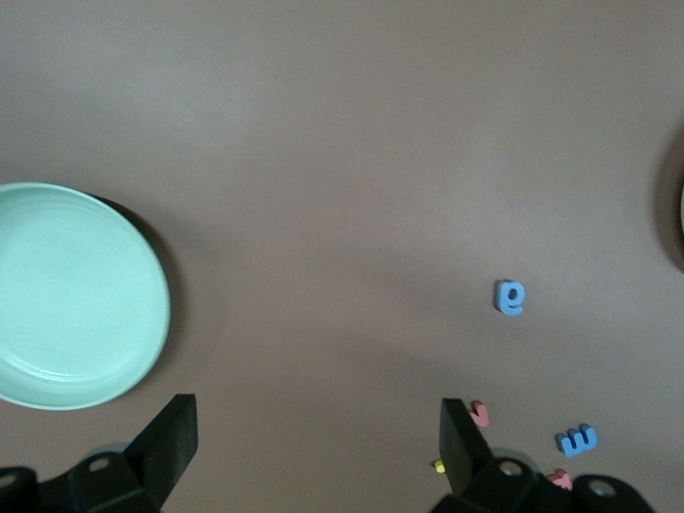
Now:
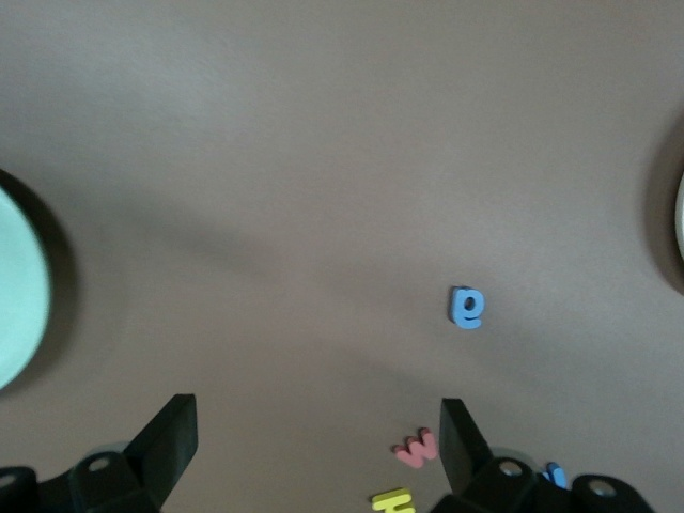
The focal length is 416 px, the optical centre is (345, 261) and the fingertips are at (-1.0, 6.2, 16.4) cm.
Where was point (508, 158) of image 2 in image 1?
[538, 169]
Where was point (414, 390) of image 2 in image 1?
[466, 369]
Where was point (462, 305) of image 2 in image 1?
[506, 295]
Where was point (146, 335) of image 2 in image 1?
[243, 333]
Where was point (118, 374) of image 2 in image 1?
[221, 367]
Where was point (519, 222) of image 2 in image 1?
[551, 223]
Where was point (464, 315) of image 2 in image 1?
[508, 304]
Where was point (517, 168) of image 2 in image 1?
[547, 177]
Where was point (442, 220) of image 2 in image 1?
[487, 225]
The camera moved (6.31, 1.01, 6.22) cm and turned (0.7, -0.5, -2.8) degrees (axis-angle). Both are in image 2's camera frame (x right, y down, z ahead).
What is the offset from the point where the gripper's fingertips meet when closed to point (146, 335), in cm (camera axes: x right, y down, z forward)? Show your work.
In image 1: (243, 333)
Lens distortion: small
Without the rotation = (243, 333) rotated by (-0.7, 0.5, 2.8) degrees = (243, 333)
Shift in x = 243 - 146 = 97 px
Pixels from centre = 243 - 345 = -102 px
Depth = (focal length · move right - pixels from centre · move ahead) / shift = (416 · 6.31 - (-102) · 6.22) / 97 = (2624.96 - (-634.44)) / 97 = 3259.4 / 97 = 33.6 cm
Right of the camera = (x - centre x) · depth / focal length = (146 - 345) · 33.6 / 416 = -16.1 cm
Down from the camera = (y - centre y) · depth / focal length = (335 - 261) · 33.6 / 416 = 6.0 cm
From the fingertips = (right, down, depth) - fingertips = (-16.1, 6.0, 33.6) - (-1.0, 6.2, 16.4) = (-15.1, -0.2, 17.2) cm
Between the fingers? no
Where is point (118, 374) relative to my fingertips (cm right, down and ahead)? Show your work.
In image 1: (221, 367)
Lens distortion: small
Without the rotation = (221, 367) rotated by (-0.7, 0.5, 2.8) degrees = (219, 366)
Shift in x = 219 - 118 = 101 px
Pixels from centre = 219 - 345 = -126 px
Depth = (focal length · move right - pixels from centre · move ahead) / shift = (416 · 6.31 - (-126) · 6.22) / 101 = (2624.96 - (-783.72)) / 101 = 3408.68 / 101 = 33.7 cm
Right of the camera ≈ -18.6 cm
Down from the camera ≈ 9.3 cm
From the fingertips = (right, down, depth) - fingertips = (-18.6, 9.3, 33.7) - (-1.0, 6.2, 16.4) = (-17.6, 3.1, 17.3) cm
Between the fingers? no
